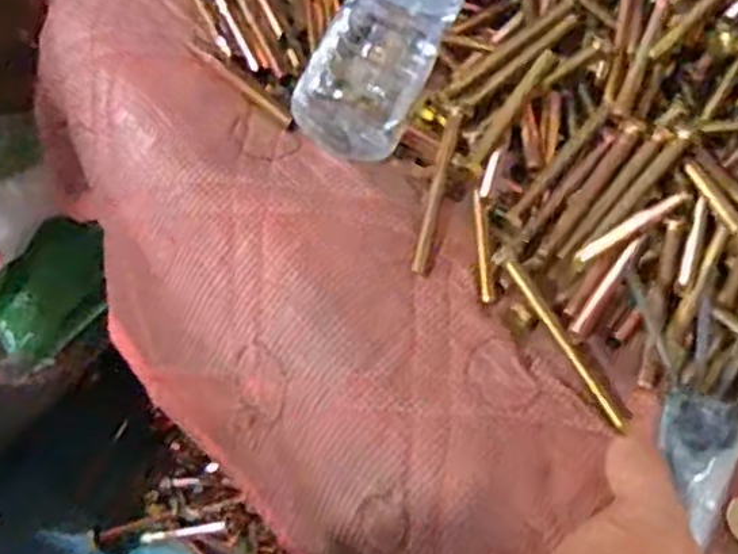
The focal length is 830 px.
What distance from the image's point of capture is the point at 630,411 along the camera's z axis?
40.0 cm

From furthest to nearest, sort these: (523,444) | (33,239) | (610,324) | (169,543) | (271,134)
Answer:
(169,543) → (33,239) → (271,134) → (610,324) → (523,444)

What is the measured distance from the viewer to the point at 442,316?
16.52 inches

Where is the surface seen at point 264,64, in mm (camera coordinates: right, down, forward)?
(-62, -127, 497)

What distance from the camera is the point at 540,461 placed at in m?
0.379

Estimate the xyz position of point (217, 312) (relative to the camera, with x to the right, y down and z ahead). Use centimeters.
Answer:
(-7.9, 1.9, 44.0)

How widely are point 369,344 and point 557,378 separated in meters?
0.095

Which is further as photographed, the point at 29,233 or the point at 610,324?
the point at 29,233

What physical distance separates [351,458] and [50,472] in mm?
537

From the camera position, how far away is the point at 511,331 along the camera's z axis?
41.8 cm

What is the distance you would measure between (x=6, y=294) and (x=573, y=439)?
21.02 inches

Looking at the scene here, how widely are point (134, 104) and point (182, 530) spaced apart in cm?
47.9

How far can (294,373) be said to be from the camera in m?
0.420

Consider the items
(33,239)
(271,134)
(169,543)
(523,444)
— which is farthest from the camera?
(169,543)

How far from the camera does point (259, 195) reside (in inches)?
17.65

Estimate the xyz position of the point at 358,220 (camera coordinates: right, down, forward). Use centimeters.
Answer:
(-0.5, -3.1, 44.7)

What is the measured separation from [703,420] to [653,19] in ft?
0.888

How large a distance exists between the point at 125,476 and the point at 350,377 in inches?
19.66

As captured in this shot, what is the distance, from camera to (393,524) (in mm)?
384

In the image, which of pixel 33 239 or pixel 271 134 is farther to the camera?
pixel 33 239

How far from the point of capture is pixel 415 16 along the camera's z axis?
0.494m

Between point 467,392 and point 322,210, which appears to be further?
point 322,210

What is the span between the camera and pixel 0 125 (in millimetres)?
784
